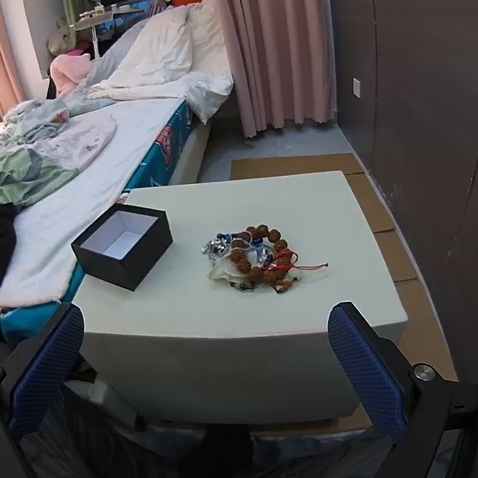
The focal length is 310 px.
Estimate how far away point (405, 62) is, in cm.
80.0
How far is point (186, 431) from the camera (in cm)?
60.8
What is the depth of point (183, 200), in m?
0.60
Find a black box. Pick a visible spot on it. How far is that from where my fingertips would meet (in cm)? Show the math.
Where the fingertips would meet: at (206, 305), depth ≈ 12.9 cm
Black box: at (122, 226), depth ≈ 53.6 cm
Ahead = object depth - fingertip depth = 53.6 - 12.9 = 40.7 cm
Right of the fingertips ≈ -14.5 cm
Down from the fingertips ≈ -2.5 cm
Straight-line distance = sqrt(ahead^2 + right^2 + down^2) = sqrt(40.7^2 + (-14.5)^2 + (-2.5)^2) = 43.3 cm
